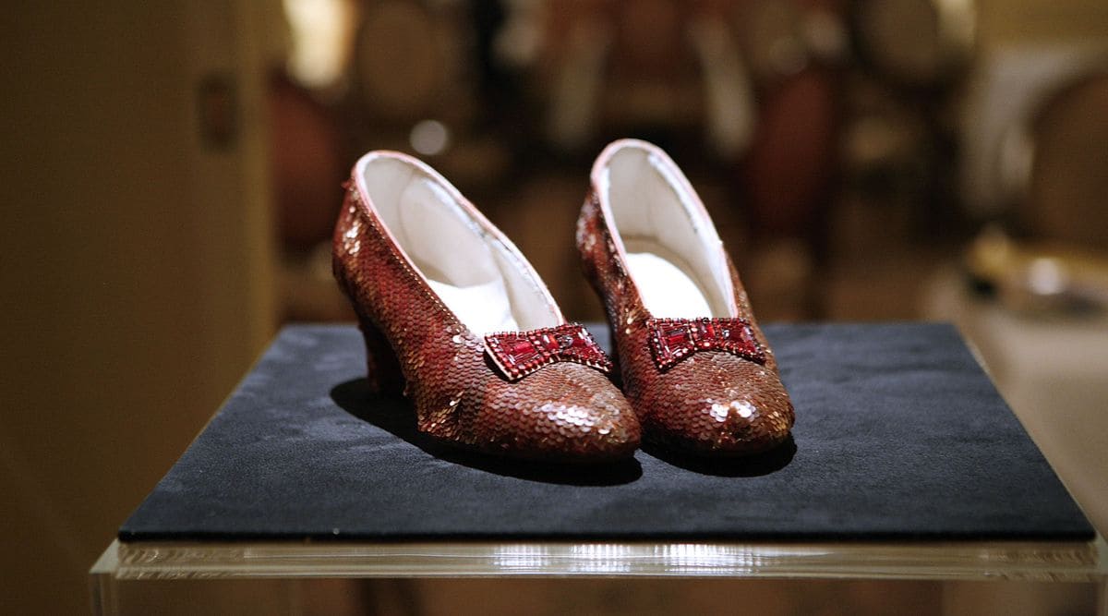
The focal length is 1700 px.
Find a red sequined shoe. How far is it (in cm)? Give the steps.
Location: (677, 310)
Endpoints: (608, 146), (739, 454)
Size in pixels = √((739 − 608)² + (454 − 146)²) = 335 px
True size ≈ 15.9 cm
Distance from the camera = focal length × true size / size in pixels = 1700 × 15.9 / 335 = 80.7 cm
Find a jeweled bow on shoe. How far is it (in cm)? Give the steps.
Location: (544, 349)
Endpoints: (487, 350), (599, 348)
Size in pixels = √((599 − 487)² + (350 − 348)²) = 112 px
True size ≈ 5.0 cm
Distance from the camera = focal length × true size / size in pixels = 1700 × 5.0 / 112 = 75.9 cm
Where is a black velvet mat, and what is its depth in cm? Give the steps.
Location: (818, 483)
Endpoints: (160, 483), (1037, 450)
Size in pixels = √((1037 − 160)² + (483 − 450)²) = 878 px
True size ≈ 38.4 cm
Distance from the camera = focal length × true size / size in pixels = 1700 × 38.4 / 878 = 74.4 cm
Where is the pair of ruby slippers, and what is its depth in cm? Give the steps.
Location: (526, 343)
Endpoints: (333, 256), (779, 379)
Size in pixels = √((779 − 333)² + (379 − 256)²) = 463 px
True size ≈ 21.7 cm
Distance from the camera = focal length × true size / size in pixels = 1700 × 21.7 / 463 = 79.7 cm
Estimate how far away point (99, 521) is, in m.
0.933
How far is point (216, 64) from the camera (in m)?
1.116
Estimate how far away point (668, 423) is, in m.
0.743
